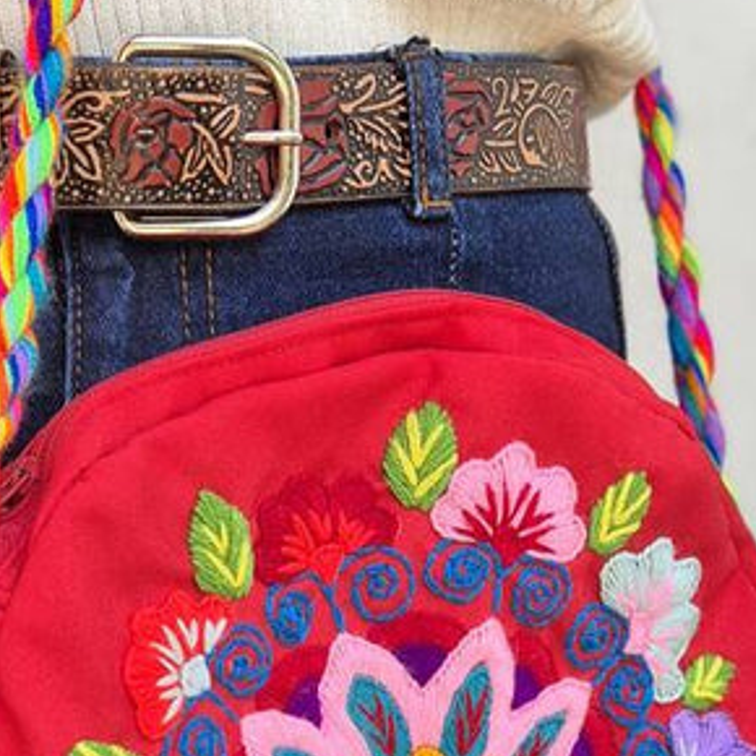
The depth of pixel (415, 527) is 89.3cm.
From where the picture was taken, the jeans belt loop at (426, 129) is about 92.4cm away.
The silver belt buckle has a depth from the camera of 90.3cm.
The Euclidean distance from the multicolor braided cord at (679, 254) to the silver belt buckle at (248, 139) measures 19.7cm.
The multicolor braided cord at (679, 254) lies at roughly 104.6cm from the camera.
